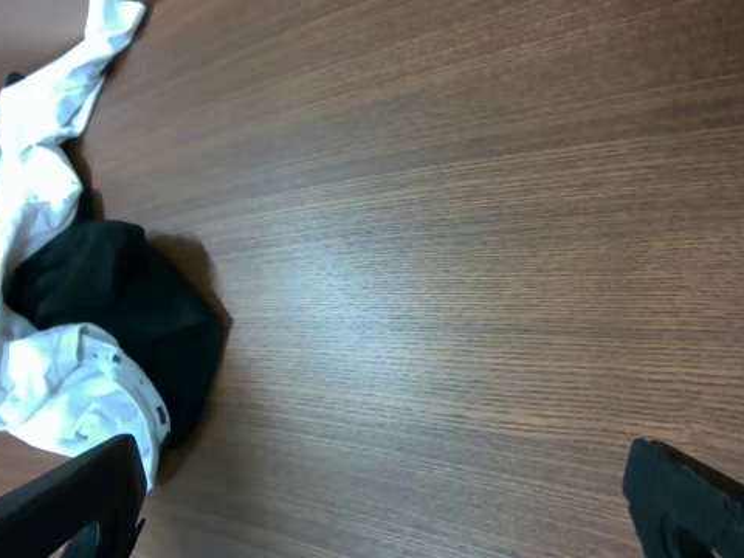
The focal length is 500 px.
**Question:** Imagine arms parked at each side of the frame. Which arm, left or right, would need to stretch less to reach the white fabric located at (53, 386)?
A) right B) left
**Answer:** B) left

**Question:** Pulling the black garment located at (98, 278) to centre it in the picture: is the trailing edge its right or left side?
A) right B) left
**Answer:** B) left

